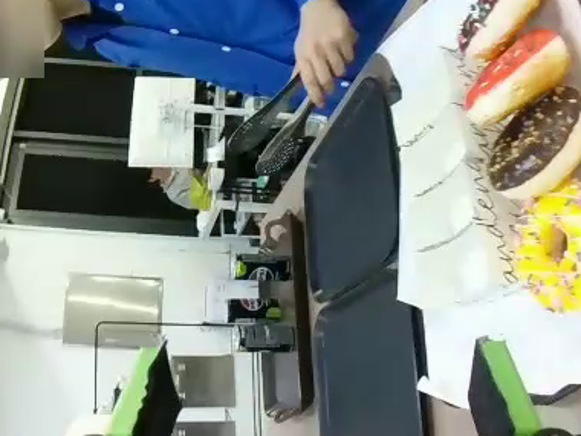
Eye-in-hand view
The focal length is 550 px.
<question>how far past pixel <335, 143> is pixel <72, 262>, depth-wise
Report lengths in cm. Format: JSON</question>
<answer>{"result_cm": 191.8}</answer>
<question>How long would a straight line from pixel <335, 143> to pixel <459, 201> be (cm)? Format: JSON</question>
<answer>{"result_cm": 45.9}</answer>
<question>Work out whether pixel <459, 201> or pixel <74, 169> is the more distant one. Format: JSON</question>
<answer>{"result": "pixel <74, 169>"}</answer>
